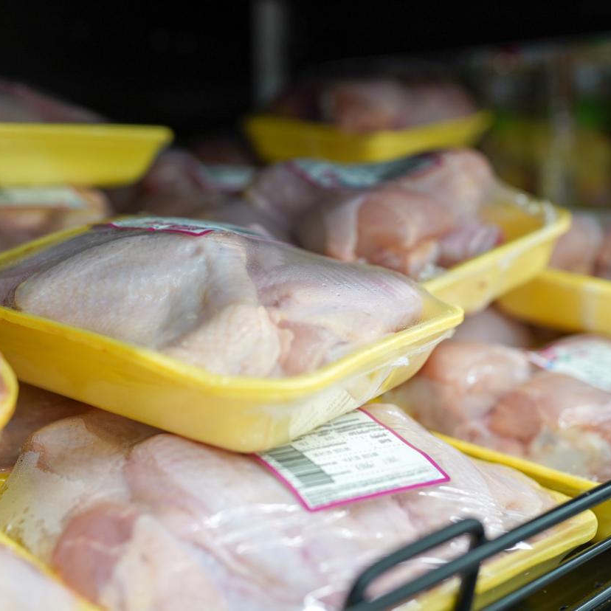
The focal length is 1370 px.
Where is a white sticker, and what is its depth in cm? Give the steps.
Pixel: (351, 463)
Endpoints: (257, 459), (437, 465)
Size in the image = sqrt((437 - 257)^2 + (465 - 459)^2) = 180 px
True size: about 7.9 cm
Depth = focal length * true size / size in the image = 1370 * 7.9 / 180 = 60.1 cm
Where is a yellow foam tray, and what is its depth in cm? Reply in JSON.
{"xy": [192, 385], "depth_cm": 55.4}
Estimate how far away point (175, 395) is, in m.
0.567
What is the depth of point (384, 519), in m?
0.586
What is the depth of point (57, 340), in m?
0.600
